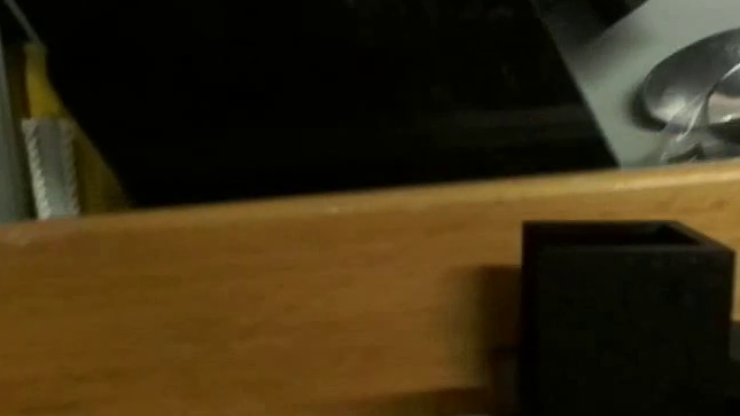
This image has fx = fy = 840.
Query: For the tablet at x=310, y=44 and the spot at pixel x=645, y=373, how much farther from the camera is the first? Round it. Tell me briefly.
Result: 15 cm farther.
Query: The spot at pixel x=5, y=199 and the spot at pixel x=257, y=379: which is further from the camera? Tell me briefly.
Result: My answer is the spot at pixel x=5, y=199.
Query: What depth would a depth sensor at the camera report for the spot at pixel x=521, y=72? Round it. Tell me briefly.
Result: Maybe 29 cm.
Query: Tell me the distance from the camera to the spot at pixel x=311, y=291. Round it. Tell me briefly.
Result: Looks like 18 cm.
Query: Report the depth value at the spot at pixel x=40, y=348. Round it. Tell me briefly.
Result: About 18 cm from the camera.
